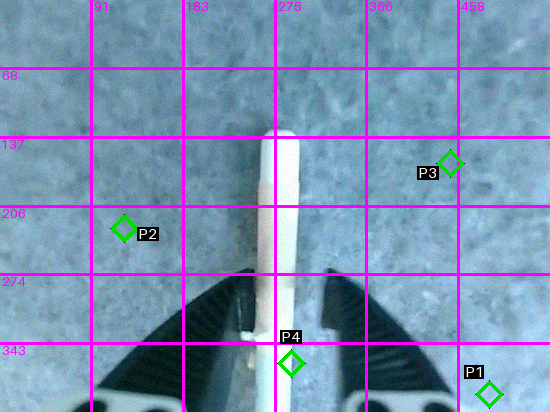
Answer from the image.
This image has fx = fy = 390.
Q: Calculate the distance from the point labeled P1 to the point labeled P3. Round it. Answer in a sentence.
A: As the crow flies, the point labeled P1 to the point labeled P3 is 10 centimeters.
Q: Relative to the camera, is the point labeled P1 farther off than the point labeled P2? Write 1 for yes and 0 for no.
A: 1
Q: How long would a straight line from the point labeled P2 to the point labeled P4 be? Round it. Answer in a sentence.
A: The distance of the point labeled P2 from the point labeled P4 is about 8 centimeters.
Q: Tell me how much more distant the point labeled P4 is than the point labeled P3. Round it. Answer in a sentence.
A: The point labeled P4 sits deeper in the scene than the point labeled P3, by 2 centimeters.
